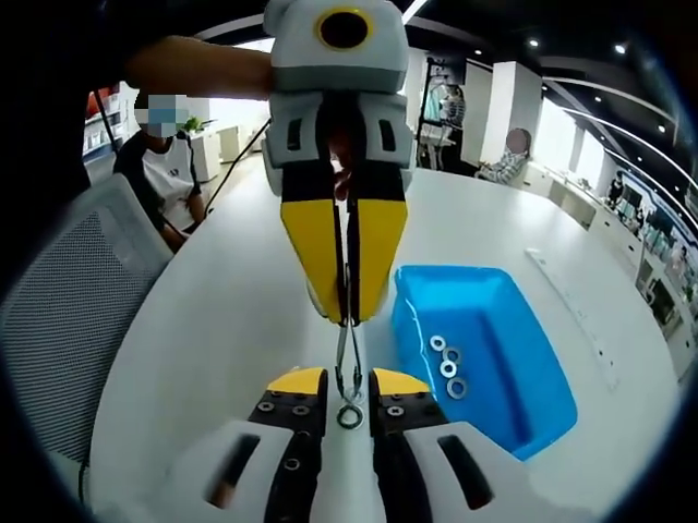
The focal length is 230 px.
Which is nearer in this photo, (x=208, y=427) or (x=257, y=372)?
(x=208, y=427)

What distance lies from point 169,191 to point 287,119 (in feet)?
2.491

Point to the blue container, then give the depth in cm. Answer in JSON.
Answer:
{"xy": [513, 371], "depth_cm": 15.3}

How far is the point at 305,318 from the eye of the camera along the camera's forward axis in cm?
20.2

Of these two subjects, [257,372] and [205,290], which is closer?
[257,372]

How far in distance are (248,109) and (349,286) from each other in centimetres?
455.3

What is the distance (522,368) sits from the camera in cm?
14.3

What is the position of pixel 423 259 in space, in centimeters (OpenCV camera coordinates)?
(9.3, -0.8, 28.5)

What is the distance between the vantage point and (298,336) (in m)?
0.187

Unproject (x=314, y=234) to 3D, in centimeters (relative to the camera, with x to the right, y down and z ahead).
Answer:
(-1.3, -1.1, 8.3)

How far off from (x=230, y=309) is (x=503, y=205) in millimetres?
645

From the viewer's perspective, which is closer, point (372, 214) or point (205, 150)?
point (372, 214)

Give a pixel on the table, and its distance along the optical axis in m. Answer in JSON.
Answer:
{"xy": [218, 327], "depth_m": 0.182}

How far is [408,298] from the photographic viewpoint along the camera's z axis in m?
0.160

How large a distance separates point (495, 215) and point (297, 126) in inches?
19.42

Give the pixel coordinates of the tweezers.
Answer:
[349,365]

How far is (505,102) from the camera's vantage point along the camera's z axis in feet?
8.037

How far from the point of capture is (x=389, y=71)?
0.092 m

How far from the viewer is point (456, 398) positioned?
14.2 centimetres

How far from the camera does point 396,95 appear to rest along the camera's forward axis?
0.111 m
